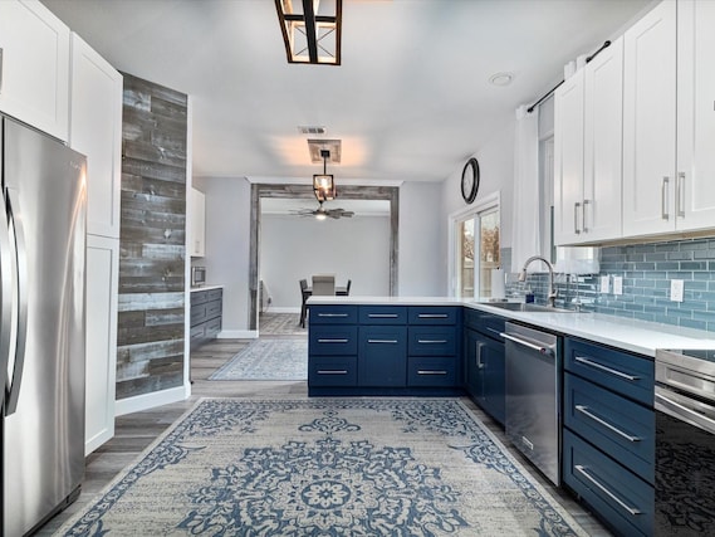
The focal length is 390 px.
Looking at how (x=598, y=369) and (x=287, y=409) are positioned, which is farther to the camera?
(x=287, y=409)

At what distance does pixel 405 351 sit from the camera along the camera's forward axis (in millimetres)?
3411

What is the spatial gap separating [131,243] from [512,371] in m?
2.89

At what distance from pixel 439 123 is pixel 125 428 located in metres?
3.83

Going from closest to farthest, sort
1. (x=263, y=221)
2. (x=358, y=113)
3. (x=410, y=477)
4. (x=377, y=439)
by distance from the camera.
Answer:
(x=410, y=477), (x=377, y=439), (x=358, y=113), (x=263, y=221)

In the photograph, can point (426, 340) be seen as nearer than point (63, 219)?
No

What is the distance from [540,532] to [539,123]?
3110 millimetres

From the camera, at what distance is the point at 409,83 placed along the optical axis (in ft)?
10.5

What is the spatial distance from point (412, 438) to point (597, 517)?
1.08 m

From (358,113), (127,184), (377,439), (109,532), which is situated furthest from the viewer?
(358,113)

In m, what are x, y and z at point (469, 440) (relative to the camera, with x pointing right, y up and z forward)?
(0.72, -1.12, 2.57)

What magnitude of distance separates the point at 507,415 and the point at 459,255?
3750 millimetres

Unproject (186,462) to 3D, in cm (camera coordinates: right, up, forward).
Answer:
(-98, -110, 224)

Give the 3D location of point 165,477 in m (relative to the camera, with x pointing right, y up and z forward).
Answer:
(-1.02, -1.10, 2.08)

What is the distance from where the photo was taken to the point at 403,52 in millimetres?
2729

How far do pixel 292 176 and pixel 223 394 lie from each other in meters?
3.92

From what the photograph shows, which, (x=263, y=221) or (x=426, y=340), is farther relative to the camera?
(x=263, y=221)

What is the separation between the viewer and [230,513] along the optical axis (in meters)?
1.77

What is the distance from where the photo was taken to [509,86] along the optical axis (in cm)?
322

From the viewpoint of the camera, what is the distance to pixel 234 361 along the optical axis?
4756 millimetres

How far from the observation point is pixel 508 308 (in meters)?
3.18

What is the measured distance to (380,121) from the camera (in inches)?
158

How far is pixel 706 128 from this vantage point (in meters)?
1.51
